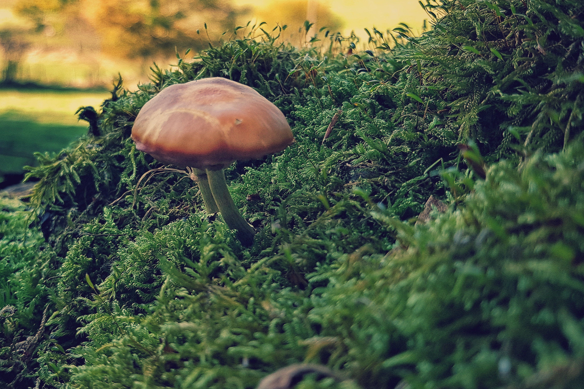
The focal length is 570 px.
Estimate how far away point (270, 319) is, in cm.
16.0
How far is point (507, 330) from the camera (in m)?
0.140
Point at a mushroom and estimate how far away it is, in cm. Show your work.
Pixel: (212, 136)
Endpoints: (151, 99), (261, 157)
Size in pixels = sqrt((261 - 151)^2 + (157 - 99)^2) = 124 px
Real size ≈ 3.6 cm
Distance from the camera = focal length * real size / size in pixels = 570 * 3.6 / 124 = 16.5 cm
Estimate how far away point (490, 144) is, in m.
0.174
